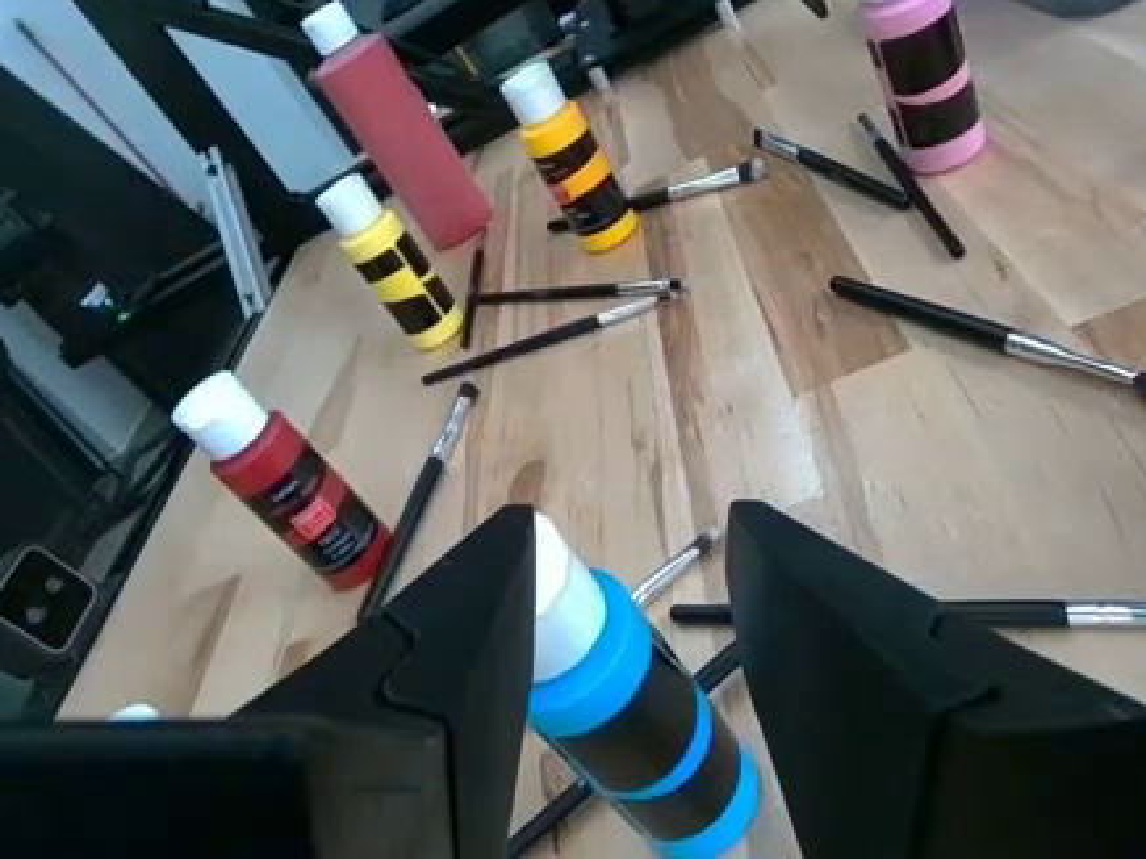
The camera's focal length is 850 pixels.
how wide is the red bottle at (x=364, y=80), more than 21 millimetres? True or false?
true
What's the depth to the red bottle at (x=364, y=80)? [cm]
approx. 51.4 centimetres
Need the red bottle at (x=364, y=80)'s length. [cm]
approx. 16.2 centimetres
